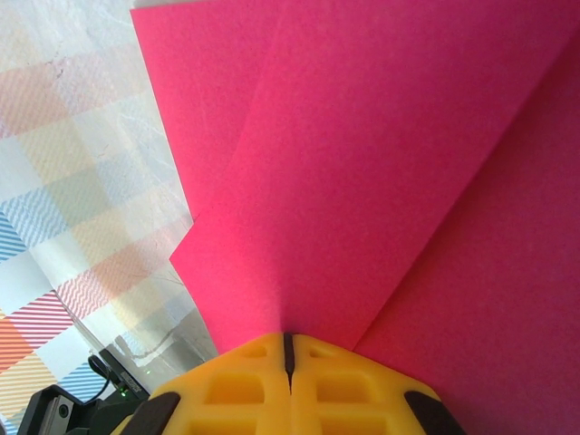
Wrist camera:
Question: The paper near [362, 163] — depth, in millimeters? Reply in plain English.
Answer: The depth of the paper near [362, 163] is 51 millimeters.

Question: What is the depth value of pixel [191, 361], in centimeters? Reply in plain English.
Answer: From the lens, pixel [191, 361] is about 18.4 centimeters away.

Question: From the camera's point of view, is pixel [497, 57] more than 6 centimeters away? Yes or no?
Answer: no

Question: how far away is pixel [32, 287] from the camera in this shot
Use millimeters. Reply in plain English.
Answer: From the lens, pixel [32, 287] is about 603 millimeters away.

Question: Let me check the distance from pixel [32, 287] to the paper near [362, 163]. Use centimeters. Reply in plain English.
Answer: The 3D distance between pixel [32, 287] and the paper near [362, 163] comes to 72.0 centimeters.

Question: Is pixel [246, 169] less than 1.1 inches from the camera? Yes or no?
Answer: no

